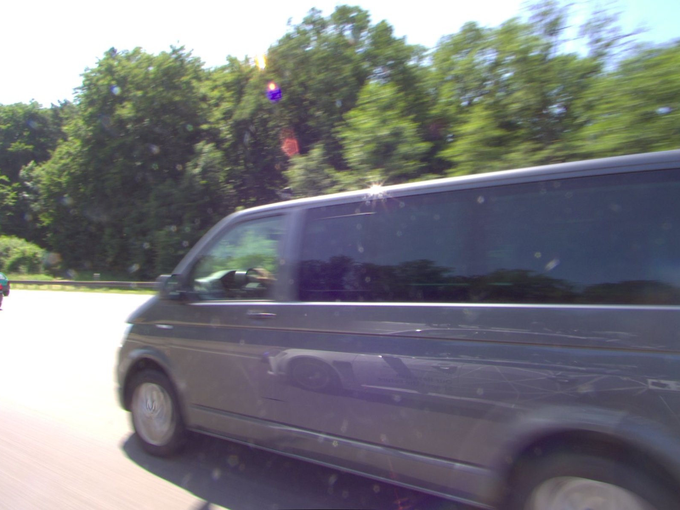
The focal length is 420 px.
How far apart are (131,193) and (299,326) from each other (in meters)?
51.6

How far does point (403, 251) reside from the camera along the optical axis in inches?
89.0

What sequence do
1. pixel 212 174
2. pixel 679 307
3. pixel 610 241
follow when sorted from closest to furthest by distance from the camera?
pixel 679 307 < pixel 610 241 < pixel 212 174

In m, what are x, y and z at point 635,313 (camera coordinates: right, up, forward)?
(1.17, -0.22, 1.69)

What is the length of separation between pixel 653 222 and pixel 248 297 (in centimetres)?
219

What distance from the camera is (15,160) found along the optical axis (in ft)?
221

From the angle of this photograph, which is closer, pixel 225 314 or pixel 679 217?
pixel 679 217

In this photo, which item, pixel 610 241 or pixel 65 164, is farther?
pixel 65 164

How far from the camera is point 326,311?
8.07 feet

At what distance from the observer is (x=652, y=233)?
1759mm

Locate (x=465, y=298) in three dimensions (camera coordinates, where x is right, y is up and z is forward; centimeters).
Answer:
(62, -21, 209)

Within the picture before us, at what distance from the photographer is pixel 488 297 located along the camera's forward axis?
6.44 feet

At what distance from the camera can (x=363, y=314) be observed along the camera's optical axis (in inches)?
90.4

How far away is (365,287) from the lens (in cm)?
300

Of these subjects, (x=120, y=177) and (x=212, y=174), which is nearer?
(x=212, y=174)

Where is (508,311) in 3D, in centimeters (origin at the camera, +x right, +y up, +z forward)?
(79, -26, 199)

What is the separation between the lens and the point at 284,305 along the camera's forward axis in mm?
2564

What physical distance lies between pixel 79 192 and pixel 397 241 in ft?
189

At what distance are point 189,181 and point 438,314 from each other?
4252cm

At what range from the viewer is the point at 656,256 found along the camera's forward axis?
1.75 meters

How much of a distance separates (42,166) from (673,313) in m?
79.9

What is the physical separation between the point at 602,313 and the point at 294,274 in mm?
1654

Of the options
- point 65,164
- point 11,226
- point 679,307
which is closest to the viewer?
point 679,307
